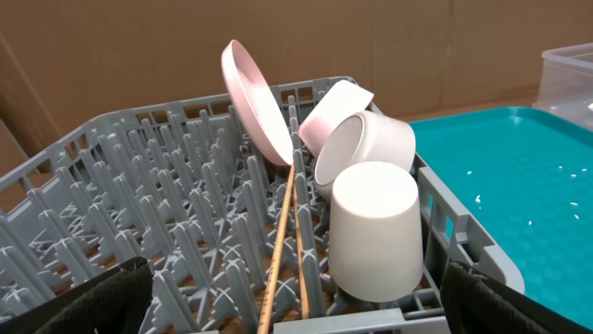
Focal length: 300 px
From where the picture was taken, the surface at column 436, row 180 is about 24 centimetres away.
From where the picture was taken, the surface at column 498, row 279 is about 17 centimetres away.
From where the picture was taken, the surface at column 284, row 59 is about 55 centimetres away.
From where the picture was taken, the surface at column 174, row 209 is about 38 centimetres away.
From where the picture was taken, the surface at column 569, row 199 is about 34 centimetres away.
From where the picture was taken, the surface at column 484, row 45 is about 56 centimetres away.
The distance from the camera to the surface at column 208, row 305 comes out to 28 centimetres.
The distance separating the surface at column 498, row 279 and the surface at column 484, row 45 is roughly 55 centimetres.
